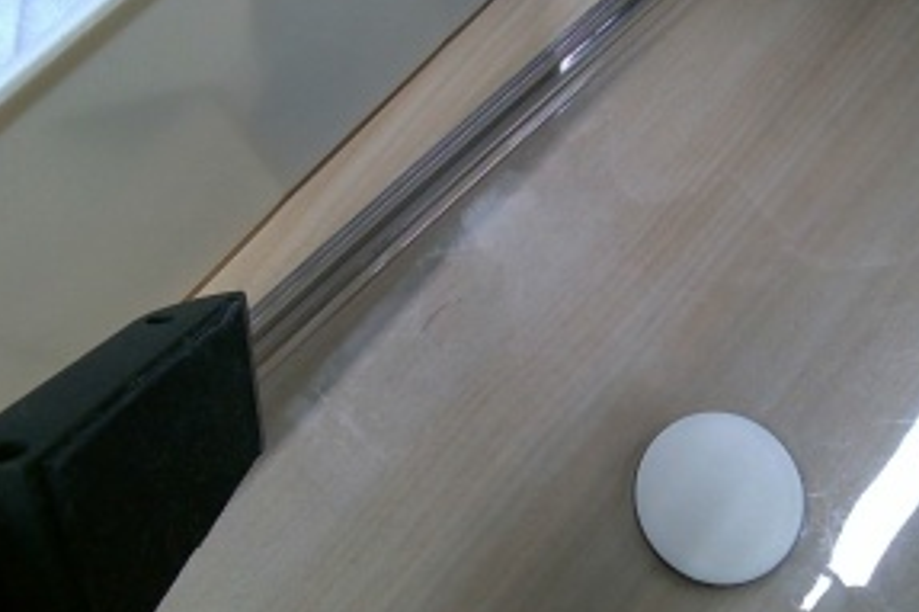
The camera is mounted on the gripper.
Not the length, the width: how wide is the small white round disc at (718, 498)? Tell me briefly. The small white round disc at (718, 498): about 0.035 meters.
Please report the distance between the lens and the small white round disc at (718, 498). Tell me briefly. Roughly 0.147 meters from the viewpoint.
